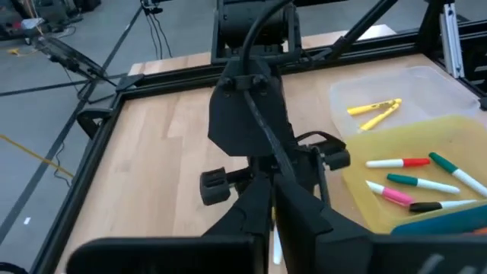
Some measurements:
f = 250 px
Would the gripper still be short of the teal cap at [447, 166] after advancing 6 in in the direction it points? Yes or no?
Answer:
Yes.
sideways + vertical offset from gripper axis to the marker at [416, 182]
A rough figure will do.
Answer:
Right by 23 cm, then down by 12 cm.
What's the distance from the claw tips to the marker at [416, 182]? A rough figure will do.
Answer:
Around 33 cm.
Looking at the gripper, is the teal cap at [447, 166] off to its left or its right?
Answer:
Right.
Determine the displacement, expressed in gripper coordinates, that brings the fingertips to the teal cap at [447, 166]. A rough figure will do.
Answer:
Right by 28 cm, then down by 10 cm, then forward by 23 cm.
